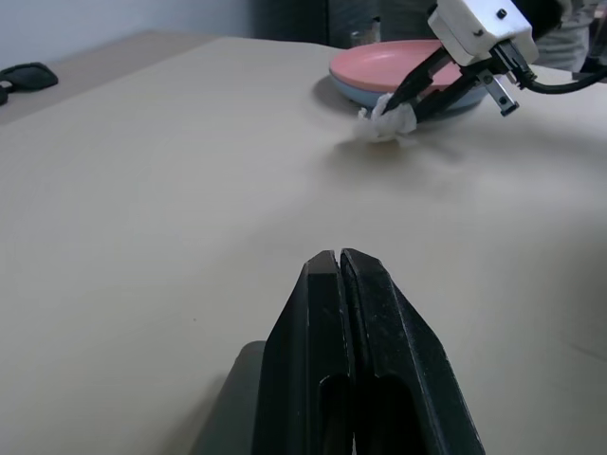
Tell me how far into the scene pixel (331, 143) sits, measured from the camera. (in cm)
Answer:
34
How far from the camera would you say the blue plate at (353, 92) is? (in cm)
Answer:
38
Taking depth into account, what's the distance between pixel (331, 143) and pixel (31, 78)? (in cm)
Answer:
45
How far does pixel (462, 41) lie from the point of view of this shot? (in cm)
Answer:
23
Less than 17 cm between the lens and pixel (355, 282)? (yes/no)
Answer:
Yes
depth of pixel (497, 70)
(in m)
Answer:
0.24
